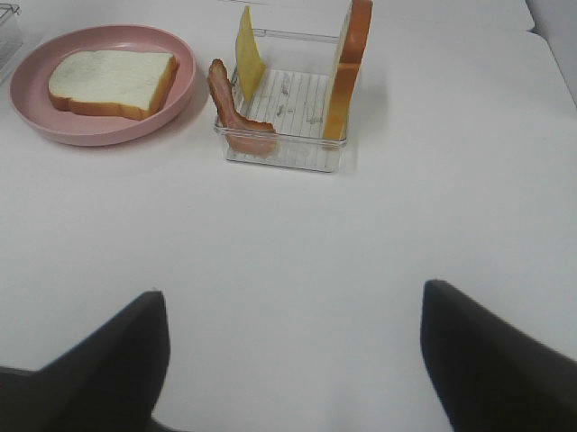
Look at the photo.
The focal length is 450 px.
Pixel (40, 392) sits 7.3 cm from the camera.
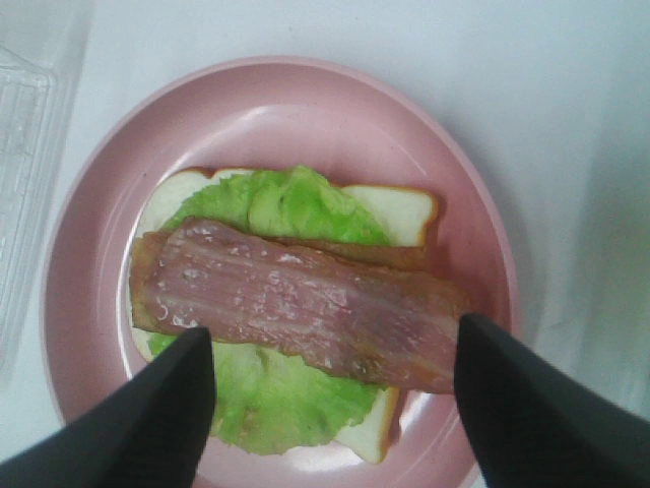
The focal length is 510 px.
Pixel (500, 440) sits 9.6 cm from the camera.
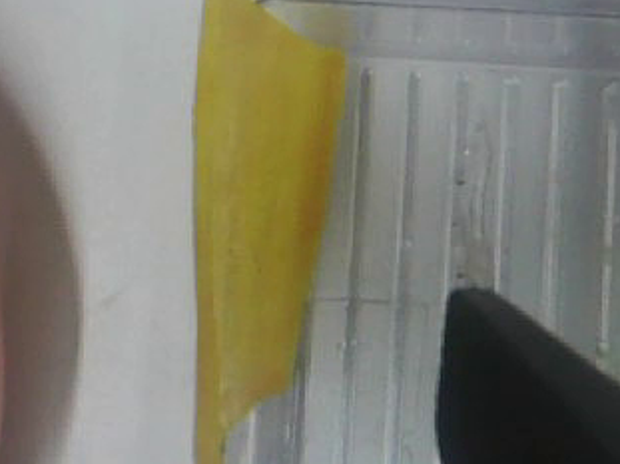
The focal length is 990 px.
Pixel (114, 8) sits 23.4 cm from the camera.
